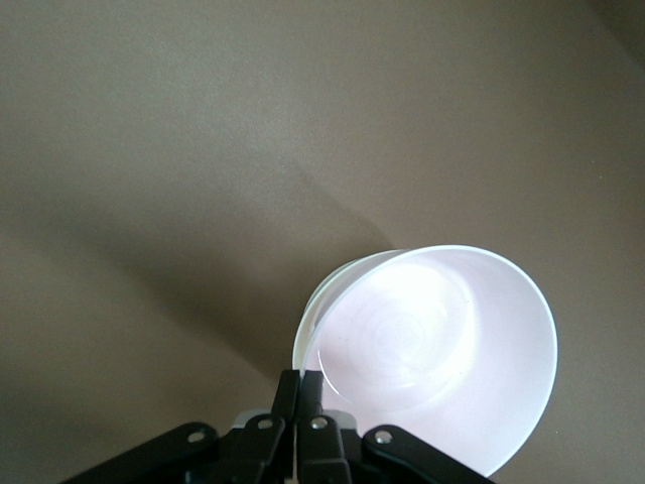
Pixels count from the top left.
I'd like to know the distance between the pink bowl near (444, 343) and the spot at pixel (267, 318).
~4 inches.
The spot at pixel (391, 455) vs the spot at pixel (263, 282): is the first one farther from the camera?
No.
Can you measure the spot at pixel (69, 432) to the spot at pixel (181, 469)?
~7 inches.
what depth is the pink bowl near (444, 343) at
~7 inches.
